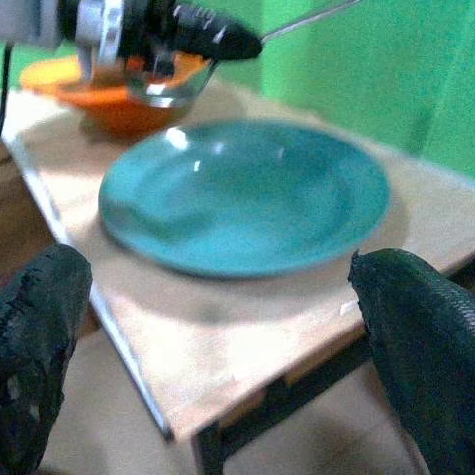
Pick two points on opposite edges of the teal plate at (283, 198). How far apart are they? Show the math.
Actual span ≈ 21.7 cm
Opposite edges: (99, 198), (388, 198)
Span in pixels = 388 − 99 = 289 px
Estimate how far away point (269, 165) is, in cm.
37.6
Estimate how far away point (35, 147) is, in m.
0.50
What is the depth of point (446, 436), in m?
0.07
